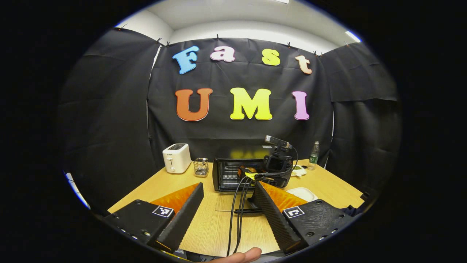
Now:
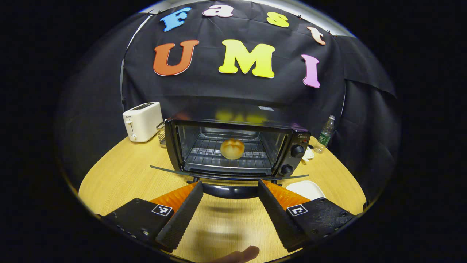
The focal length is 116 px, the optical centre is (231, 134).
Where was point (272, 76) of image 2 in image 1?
[270, 117]
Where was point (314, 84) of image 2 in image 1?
[304, 117]
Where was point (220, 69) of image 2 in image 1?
[231, 116]
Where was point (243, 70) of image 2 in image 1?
[248, 116]
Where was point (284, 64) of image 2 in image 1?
[278, 104]
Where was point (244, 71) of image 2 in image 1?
[249, 117]
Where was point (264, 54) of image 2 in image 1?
[263, 99]
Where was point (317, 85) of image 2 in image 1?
[306, 117]
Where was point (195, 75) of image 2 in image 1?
[212, 121]
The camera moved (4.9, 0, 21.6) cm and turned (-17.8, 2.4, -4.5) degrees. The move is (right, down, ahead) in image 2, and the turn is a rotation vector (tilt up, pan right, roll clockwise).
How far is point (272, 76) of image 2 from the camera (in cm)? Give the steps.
In image 1: (270, 117)
Lens distortion: too large to triangulate
Depth by eye ≈ 56.4 cm
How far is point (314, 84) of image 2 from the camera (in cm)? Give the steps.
In image 1: (304, 117)
Lens distortion: too large to triangulate
Depth by eye ≈ 56.0 cm
